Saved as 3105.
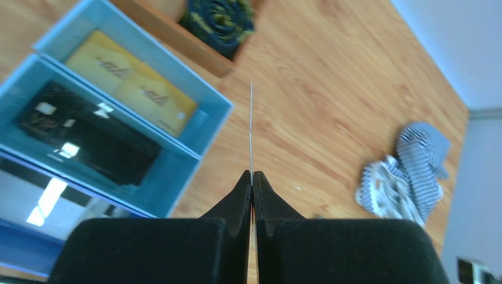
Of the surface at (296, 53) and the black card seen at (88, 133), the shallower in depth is the black card seen at (88, 133).
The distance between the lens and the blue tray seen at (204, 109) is 339 mm.
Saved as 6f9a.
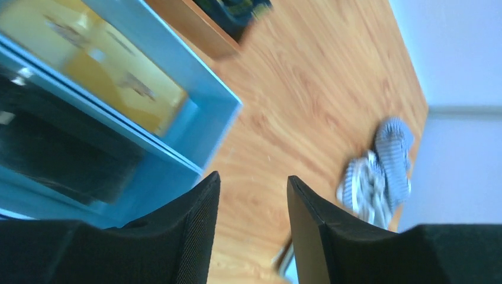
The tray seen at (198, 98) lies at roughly 263 mm from the camera.
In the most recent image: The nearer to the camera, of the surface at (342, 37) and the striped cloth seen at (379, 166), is the surface at (342, 37).
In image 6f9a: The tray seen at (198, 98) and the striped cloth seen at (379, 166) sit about 455 mm from each other.
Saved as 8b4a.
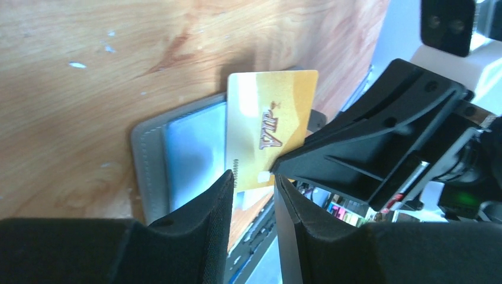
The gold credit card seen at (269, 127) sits 161 mm from the camera.
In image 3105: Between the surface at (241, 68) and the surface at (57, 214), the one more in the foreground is the surface at (57, 214).
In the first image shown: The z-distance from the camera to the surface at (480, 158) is 799 mm.
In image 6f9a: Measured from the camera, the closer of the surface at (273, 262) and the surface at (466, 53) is the surface at (273, 262).
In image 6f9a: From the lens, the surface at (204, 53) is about 280 mm away.
